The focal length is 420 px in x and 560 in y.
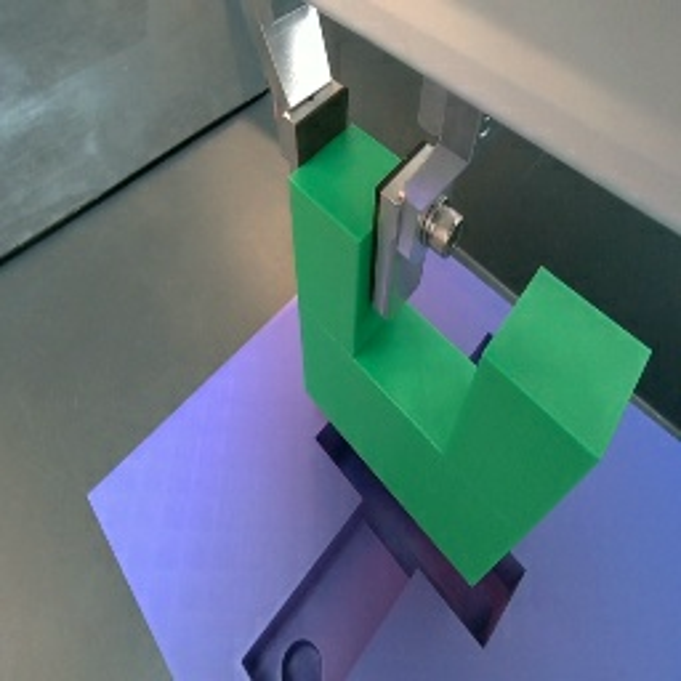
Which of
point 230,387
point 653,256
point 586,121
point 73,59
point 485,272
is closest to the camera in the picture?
point 586,121

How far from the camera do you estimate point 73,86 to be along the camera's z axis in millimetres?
378

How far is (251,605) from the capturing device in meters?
0.182

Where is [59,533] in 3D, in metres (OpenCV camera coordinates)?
(-0.167, 0.089, 0.252)

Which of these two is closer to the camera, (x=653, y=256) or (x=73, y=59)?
(x=653, y=256)

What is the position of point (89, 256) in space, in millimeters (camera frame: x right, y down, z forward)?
(-212, -55, 358)

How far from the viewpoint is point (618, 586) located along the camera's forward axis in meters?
0.182

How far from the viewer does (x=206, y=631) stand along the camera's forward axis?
0.178 metres

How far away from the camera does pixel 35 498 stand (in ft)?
0.859

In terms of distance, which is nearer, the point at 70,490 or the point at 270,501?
the point at 270,501

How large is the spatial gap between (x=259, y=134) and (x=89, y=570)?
33.2 centimetres

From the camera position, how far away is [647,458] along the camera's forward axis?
0.683 feet

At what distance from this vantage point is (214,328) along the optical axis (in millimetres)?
321

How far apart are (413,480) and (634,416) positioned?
139 millimetres

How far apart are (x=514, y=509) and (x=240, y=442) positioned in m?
0.139

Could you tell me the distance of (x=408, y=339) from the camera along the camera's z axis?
0.529ft

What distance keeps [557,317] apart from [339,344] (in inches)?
2.98

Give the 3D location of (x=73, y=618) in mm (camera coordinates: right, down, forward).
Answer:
(-146, 117, 230)

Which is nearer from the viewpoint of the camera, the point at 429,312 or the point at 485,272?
the point at 429,312

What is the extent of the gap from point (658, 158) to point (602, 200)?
24.7 cm

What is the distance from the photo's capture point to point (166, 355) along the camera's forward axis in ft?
1.018

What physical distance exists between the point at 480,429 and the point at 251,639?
123 millimetres

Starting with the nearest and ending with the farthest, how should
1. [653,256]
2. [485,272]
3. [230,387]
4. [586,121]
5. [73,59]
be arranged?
[586,121] < [230,387] < [653,256] < [485,272] < [73,59]
